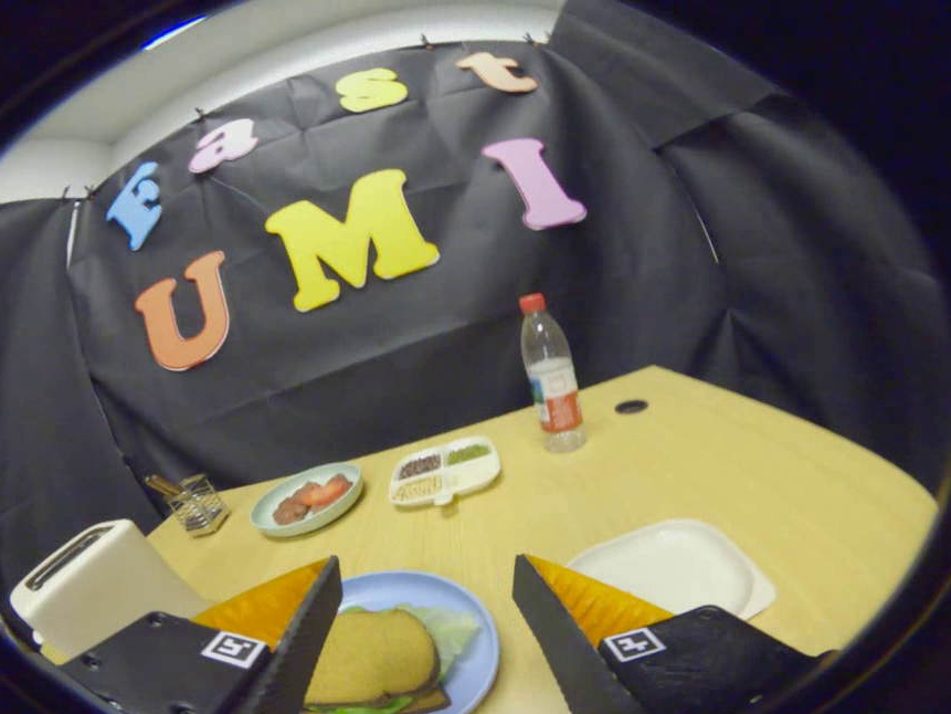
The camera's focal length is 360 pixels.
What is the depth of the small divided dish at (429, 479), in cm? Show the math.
Physical size ≈ 16.4 cm
Opposite edges: (388, 490), (498, 458)
Size in pixels = √((498 - 388)² + (490 - 458)²) = 115 px
Distance from the camera = focal length × physical size / size in pixels = 360 × 16.4 / 115 = 51.3 cm
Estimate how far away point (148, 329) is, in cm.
73.9
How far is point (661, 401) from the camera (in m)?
0.468
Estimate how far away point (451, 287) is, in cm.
76.0
